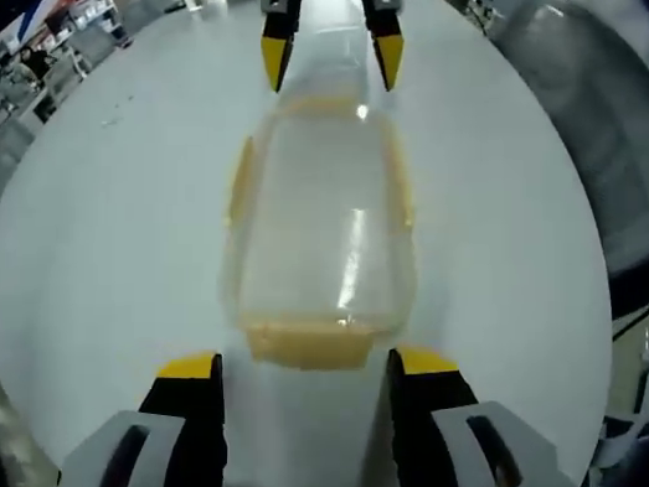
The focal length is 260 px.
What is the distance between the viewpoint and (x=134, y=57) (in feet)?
1.35

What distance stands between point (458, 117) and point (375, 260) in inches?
6.42

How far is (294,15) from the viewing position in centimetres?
14.5

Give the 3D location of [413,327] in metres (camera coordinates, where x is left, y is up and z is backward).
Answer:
(-0.049, -0.046, -0.133)

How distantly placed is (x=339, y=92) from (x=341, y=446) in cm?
27.5

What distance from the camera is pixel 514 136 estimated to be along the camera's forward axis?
18.7 cm

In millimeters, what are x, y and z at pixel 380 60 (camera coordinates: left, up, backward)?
(-46, 140, -164)

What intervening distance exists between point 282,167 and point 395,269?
0.347ft

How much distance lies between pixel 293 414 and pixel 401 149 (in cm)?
19.0

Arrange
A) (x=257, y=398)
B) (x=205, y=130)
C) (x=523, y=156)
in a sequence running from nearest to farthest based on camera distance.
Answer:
1. (x=257, y=398)
2. (x=523, y=156)
3. (x=205, y=130)

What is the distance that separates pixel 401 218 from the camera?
0.16 metres

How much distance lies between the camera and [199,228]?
0.556ft

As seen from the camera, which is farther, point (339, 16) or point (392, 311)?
point (339, 16)

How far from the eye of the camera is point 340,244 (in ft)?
0.51

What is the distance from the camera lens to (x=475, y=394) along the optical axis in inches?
4.45

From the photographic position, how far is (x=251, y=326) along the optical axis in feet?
0.45

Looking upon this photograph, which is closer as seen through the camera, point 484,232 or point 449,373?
point 449,373

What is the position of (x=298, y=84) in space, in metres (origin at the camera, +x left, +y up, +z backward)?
(0.024, 0.161, -0.232)

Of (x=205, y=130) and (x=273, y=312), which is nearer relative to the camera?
(x=273, y=312)

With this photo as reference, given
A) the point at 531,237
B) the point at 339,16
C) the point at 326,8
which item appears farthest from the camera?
the point at 326,8

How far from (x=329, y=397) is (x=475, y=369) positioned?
0.08 meters

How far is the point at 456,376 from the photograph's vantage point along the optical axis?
0.261 ft

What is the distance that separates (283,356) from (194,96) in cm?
29.4
